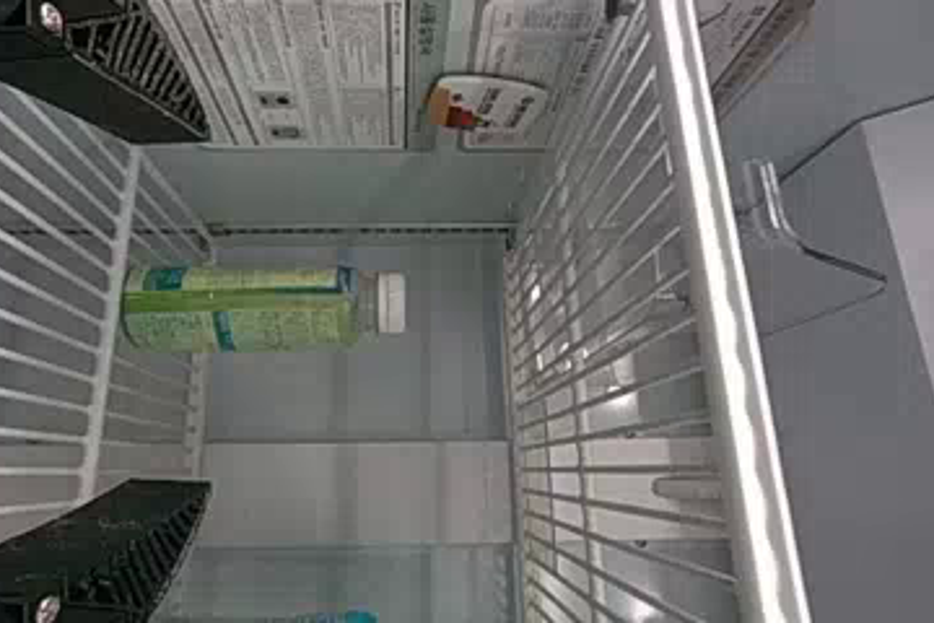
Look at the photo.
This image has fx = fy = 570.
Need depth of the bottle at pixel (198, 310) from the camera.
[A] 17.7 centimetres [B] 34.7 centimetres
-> [B]
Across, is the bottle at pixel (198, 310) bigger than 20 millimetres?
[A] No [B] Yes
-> [B]
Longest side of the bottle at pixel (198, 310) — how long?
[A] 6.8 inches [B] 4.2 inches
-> [A]
